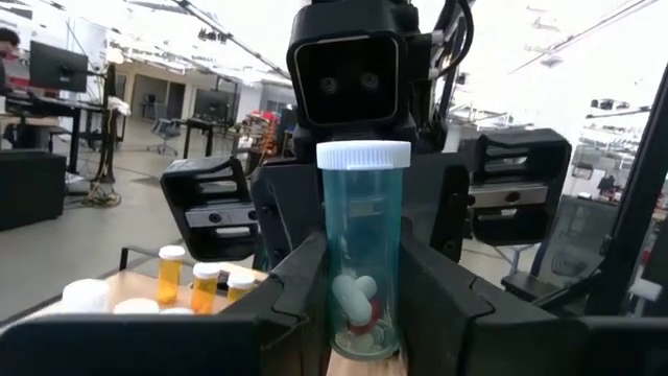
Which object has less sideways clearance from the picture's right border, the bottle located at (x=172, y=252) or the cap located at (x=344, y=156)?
the cap
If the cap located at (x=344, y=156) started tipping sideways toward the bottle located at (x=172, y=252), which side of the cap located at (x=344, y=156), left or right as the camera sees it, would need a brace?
left
